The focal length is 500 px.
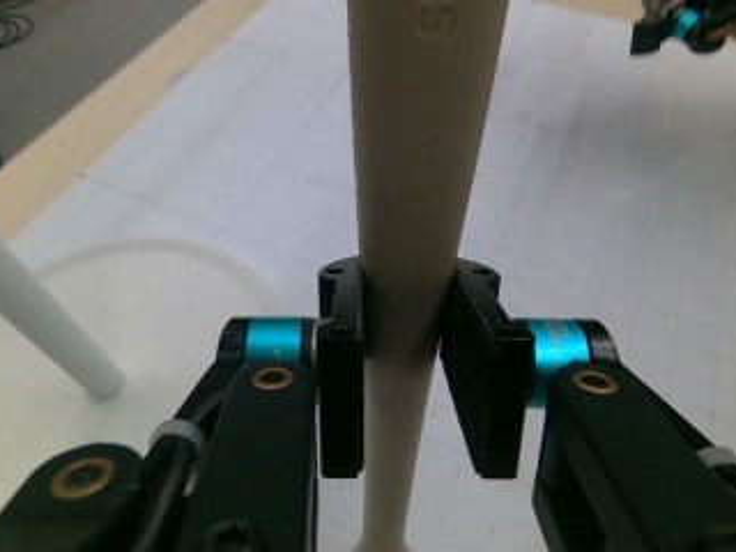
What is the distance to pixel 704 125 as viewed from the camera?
0.419 meters

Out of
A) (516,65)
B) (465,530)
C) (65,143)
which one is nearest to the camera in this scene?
(465,530)

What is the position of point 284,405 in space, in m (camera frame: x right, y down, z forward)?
(-0.011, 0.017, 0.064)

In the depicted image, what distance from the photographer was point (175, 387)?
0.272m

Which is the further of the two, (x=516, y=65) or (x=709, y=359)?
(x=516, y=65)

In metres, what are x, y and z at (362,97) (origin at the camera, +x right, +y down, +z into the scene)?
(-0.001, -0.025, 0.070)

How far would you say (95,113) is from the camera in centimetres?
42.2

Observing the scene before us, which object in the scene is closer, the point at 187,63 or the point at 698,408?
the point at 698,408

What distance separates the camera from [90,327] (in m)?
0.291

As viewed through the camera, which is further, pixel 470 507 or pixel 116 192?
pixel 116 192

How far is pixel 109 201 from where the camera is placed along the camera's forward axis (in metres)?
0.363

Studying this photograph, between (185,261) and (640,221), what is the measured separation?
0.317 meters

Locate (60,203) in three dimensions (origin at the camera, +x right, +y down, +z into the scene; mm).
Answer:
(-226, -53, 360)

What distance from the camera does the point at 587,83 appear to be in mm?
448

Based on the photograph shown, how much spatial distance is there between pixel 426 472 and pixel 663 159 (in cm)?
31.0

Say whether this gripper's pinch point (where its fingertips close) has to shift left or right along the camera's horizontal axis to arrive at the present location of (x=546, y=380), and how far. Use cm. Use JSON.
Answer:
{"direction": "right", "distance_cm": 2.1}

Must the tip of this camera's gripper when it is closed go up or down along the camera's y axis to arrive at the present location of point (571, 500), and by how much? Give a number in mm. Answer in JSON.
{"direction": "down", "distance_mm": 24}

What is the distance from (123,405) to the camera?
0.265 metres

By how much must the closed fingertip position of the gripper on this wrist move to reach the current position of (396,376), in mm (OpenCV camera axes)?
(0, 17, 9)

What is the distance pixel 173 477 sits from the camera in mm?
59

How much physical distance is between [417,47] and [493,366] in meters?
0.047

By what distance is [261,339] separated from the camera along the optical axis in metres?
0.083

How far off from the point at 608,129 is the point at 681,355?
0.665 ft

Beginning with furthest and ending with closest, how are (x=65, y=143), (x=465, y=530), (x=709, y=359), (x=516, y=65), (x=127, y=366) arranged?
(x=516, y=65) → (x=65, y=143) → (x=709, y=359) → (x=127, y=366) → (x=465, y=530)

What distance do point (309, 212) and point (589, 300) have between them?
0.649ft

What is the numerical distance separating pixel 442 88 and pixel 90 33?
1939 mm

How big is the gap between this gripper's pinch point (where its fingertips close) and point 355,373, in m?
0.037
